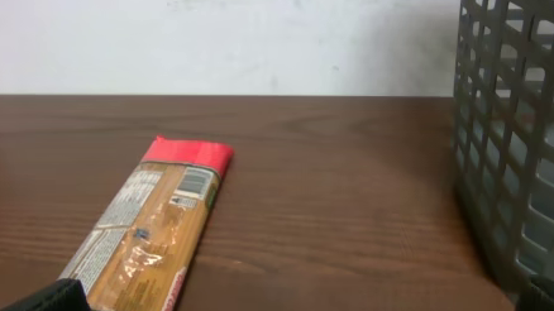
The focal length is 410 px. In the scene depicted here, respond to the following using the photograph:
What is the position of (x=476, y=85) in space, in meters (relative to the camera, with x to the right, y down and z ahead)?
(0.154, -0.054, 0.315)

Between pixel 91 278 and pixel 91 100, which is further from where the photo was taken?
pixel 91 100

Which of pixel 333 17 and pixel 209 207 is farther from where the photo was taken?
pixel 333 17

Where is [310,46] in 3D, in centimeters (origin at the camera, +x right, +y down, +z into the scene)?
(4.8, -15.7, 59.0)

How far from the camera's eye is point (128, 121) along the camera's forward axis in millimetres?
564

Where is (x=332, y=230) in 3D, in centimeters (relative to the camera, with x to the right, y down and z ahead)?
(4.9, 6.7, 36.3)

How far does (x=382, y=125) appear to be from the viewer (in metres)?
0.533

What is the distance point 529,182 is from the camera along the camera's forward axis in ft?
0.768

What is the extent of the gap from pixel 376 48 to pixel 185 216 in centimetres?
37.9

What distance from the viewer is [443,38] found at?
1.865ft

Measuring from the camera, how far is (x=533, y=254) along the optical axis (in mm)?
247

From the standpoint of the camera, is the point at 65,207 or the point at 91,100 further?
the point at 91,100

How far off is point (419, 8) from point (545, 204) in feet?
1.268

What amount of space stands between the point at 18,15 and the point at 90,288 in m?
0.506

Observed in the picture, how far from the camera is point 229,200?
15.93 inches

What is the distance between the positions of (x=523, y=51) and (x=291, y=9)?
1.262ft

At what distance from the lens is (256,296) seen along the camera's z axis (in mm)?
304

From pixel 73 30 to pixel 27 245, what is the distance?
37.1 cm

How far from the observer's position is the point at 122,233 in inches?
12.86

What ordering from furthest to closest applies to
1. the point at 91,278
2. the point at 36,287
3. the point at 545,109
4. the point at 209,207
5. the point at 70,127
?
the point at 70,127 > the point at 209,207 > the point at 36,287 > the point at 91,278 > the point at 545,109

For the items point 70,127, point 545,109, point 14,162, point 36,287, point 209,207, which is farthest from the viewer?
point 70,127

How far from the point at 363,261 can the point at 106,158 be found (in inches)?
12.57

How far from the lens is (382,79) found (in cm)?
60.5
